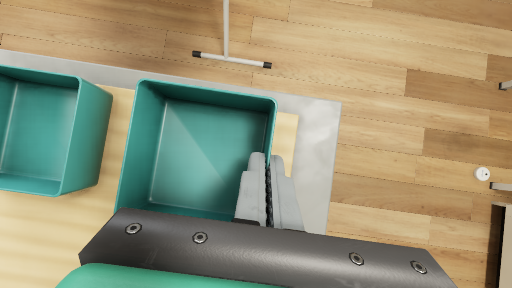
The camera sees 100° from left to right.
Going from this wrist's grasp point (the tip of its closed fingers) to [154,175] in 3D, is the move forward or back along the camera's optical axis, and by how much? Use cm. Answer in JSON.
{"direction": "forward", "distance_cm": 2.2}

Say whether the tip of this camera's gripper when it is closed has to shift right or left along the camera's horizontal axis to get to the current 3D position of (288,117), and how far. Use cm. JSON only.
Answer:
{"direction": "right", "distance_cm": 2.7}

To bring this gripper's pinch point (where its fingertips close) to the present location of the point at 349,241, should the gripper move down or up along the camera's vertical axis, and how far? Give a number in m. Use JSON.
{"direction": "down", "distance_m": 0.018}

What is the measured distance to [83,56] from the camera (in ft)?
3.360

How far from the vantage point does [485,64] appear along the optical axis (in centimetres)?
108.4

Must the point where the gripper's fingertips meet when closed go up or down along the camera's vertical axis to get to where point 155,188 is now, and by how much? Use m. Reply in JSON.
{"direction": "down", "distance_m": 0.023}

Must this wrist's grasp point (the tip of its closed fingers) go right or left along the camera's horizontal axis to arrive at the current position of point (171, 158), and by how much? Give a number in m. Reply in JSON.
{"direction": "left", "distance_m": 0.081}

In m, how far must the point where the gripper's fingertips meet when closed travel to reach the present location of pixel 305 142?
0.083

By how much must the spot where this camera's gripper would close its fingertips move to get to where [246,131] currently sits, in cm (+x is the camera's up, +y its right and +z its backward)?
(2.7, -1.5, -2.6)

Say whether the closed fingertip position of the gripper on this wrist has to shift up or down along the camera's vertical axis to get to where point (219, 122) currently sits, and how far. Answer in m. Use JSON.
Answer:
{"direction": "up", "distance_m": 0.035}

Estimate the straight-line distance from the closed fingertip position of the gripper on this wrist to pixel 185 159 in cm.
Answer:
7.2

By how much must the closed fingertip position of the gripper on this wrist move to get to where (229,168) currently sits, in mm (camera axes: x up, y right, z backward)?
(-6, -30, -24)

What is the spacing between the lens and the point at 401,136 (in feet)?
3.457

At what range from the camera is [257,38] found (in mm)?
1054

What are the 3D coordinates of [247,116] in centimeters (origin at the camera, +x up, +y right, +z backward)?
(2.4, -0.8, -19.0)

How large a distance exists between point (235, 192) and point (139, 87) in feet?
0.360

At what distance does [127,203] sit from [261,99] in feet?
0.402

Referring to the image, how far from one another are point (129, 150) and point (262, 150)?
3.99 inches

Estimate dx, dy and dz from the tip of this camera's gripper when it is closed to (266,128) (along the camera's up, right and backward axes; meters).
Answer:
(0.030, 0.002, -0.025)

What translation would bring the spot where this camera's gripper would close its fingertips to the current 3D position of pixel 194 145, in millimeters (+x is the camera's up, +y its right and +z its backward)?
(15, -61, -24)
